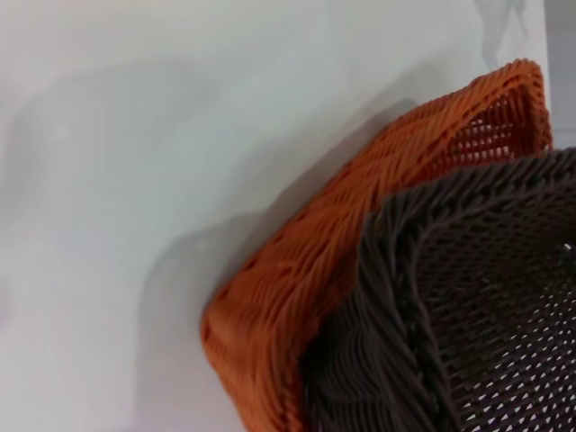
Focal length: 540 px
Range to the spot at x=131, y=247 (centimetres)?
20.8
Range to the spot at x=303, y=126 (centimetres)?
26.9
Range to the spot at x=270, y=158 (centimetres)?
25.5
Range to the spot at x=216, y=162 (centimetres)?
23.2
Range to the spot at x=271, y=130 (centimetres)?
25.3
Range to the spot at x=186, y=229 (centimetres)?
22.5
